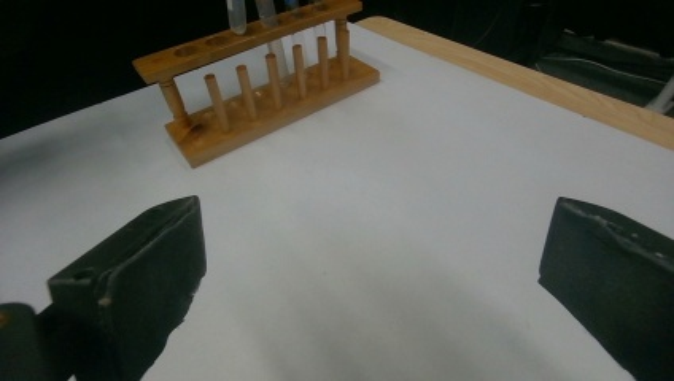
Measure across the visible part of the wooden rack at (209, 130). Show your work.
Real span: about 20.8 cm
Edge pixels: (172, 110), (347, 30)
Apparent span = sqrt((347 - 172)^2 + (110 - 30)^2) = 192 px
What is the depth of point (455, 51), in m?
0.51
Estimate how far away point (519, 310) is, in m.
0.22
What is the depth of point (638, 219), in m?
0.26
